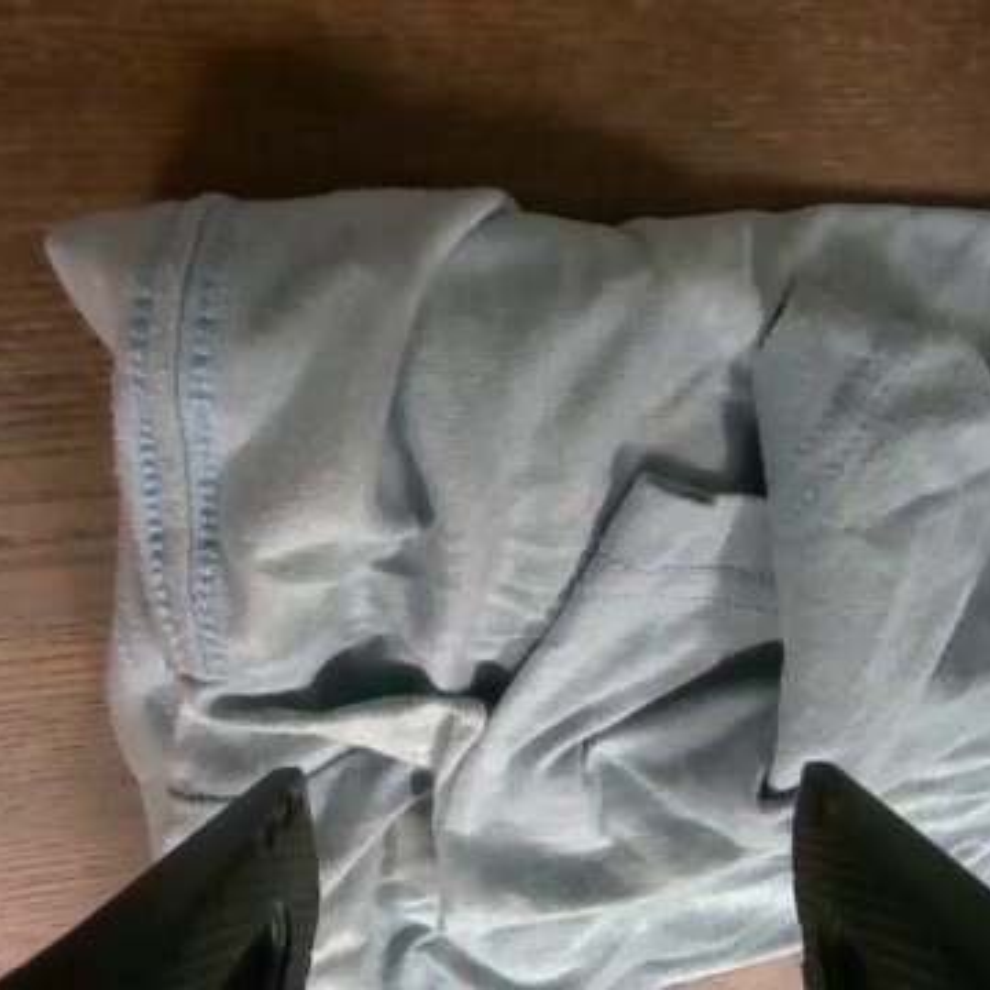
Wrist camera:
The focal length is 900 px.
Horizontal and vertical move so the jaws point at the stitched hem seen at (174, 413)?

left by 5.1 cm / up by 3.0 cm

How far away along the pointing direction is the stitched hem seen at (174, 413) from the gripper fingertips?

4.1 cm

